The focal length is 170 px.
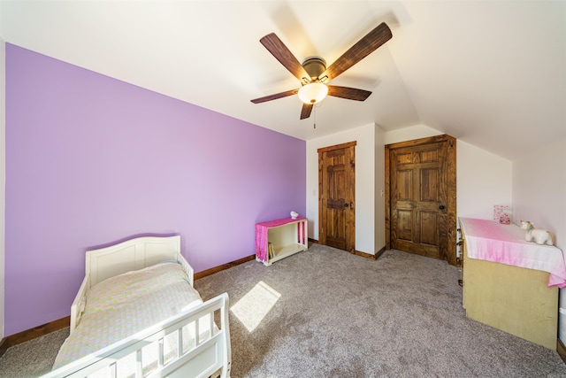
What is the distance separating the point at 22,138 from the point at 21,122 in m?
0.13

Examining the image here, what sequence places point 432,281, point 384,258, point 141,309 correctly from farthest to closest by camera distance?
1. point 384,258
2. point 432,281
3. point 141,309

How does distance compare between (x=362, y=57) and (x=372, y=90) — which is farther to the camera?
(x=372, y=90)

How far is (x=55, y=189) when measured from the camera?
1507 millimetres

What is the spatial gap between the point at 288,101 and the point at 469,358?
2.83m

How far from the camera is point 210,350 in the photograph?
1.00 metres

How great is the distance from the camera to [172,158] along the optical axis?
7.02 feet

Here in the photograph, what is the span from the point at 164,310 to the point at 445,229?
3835 millimetres

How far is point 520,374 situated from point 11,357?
358 centimetres

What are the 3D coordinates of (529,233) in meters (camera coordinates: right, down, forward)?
(2.11, 0.38, 1.47)

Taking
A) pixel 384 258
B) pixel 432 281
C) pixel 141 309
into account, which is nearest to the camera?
pixel 141 309

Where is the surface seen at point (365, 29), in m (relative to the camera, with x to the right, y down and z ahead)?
(0.58, -1.11, 1.20)

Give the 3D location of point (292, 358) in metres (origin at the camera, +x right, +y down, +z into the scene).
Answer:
(0.07, 1.24, 1.26)

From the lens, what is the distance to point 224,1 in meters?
1.04

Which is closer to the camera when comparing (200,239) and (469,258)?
(469,258)

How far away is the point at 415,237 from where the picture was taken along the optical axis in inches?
122

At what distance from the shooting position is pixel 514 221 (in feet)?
7.47

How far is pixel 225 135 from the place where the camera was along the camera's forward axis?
262 cm

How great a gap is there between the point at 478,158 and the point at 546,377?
2536 mm

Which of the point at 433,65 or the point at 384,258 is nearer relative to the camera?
the point at 433,65

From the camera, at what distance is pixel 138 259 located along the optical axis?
1829 millimetres

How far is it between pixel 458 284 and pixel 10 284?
173 inches

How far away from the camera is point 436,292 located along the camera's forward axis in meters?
1.99
